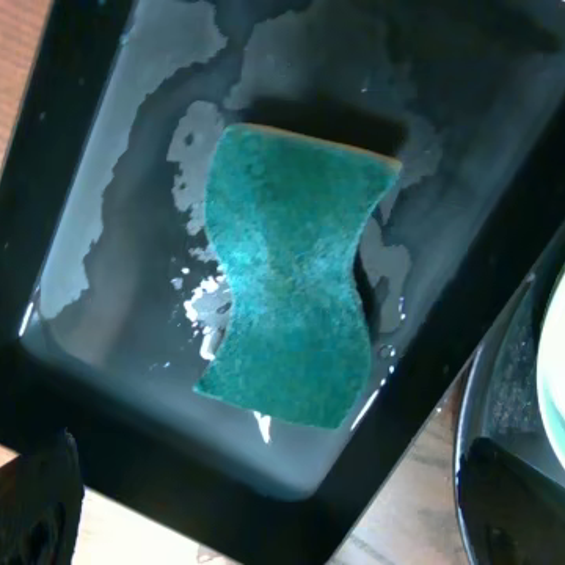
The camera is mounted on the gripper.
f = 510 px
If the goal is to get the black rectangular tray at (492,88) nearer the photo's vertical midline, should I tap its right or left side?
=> right
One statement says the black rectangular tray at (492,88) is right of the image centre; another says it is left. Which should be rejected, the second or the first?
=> the second
